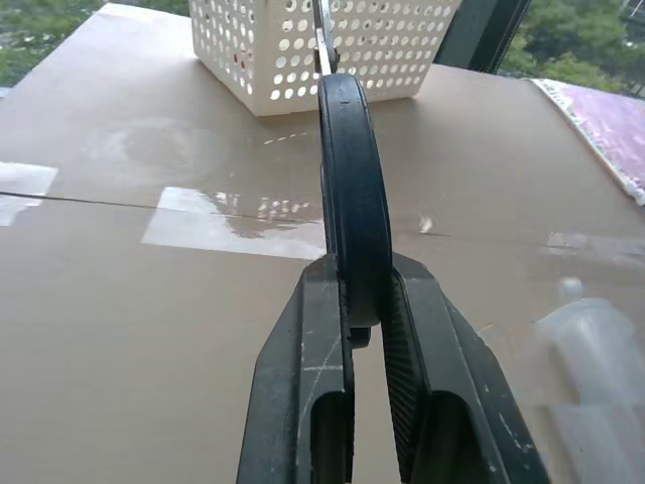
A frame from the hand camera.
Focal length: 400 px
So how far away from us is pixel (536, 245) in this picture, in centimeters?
30.4
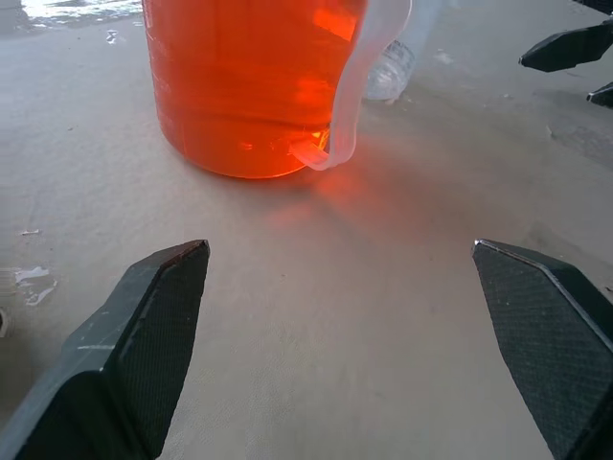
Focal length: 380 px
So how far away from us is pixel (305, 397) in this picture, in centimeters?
11.8
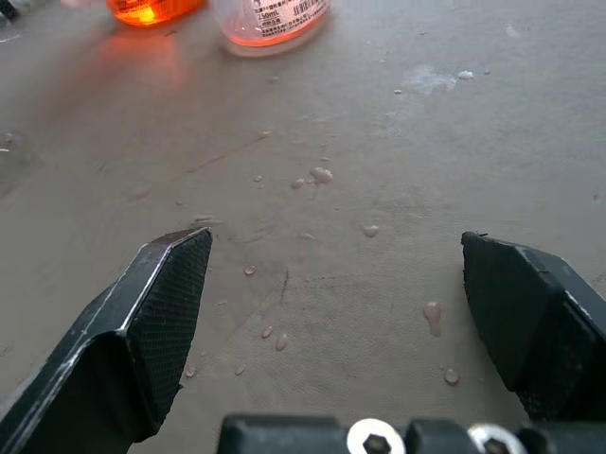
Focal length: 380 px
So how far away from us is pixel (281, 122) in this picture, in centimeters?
16.2
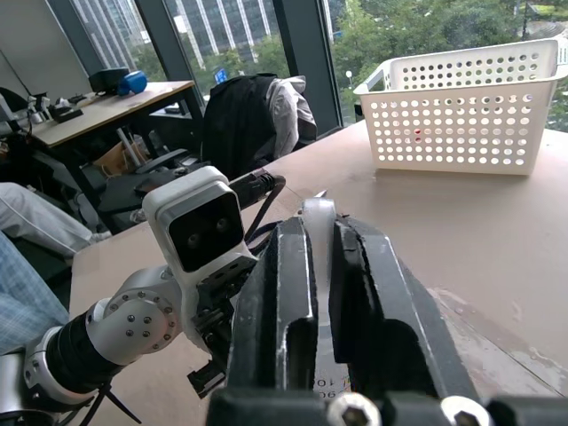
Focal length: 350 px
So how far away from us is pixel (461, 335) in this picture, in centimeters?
30.5
